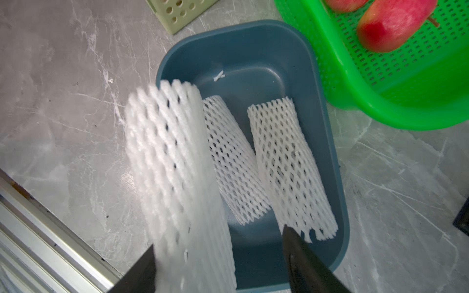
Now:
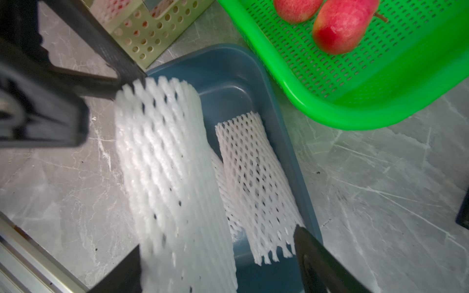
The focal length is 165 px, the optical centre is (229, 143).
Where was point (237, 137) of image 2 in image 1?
[272, 121]
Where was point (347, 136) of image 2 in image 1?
[370, 135]
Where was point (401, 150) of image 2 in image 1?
[418, 155]
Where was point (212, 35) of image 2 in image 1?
[248, 9]
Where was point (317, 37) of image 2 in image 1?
[363, 31]
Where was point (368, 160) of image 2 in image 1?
[387, 160]
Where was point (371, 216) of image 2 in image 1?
[381, 212]
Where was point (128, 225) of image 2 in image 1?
hidden
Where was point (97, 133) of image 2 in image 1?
[113, 97]
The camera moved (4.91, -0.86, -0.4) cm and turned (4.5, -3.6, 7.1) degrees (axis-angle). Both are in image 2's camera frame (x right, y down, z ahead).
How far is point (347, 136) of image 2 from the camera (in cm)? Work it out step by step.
In image 1: (370, 135)
Lens distortion: small
With the camera's turn undone = (370, 135) rotated by (-4.5, 3.6, -7.1) degrees = (387, 129)
Disparity in x = 387 - 347 = 40 px
Pixels from centre = 387 - 229 = 158 px
Depth = (focal length · move right - pixels from centre · move ahead) / disparity = (165 · 4.91 - 158 · (-0.4)) / 40 = (810.15 - (-63.2)) / 40 = 873.35 / 40 = 21.8 cm
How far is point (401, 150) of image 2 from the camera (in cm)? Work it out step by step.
In image 1: (418, 155)
Lens distortion: small
With the camera's turn undone = (418, 155) rotated by (-4.5, 3.6, -7.1) degrees = (445, 143)
Disparity in x = 445 - 401 = 44 px
Pixels from centre = 445 - 229 = 216 px
Depth = (focal length · move right - pixels from centre · move ahead) / disparity = (165 · 4.91 - 216 · (-0.4)) / 44 = (810.15 - (-86.4)) / 44 = 896.55 / 44 = 20.4 cm
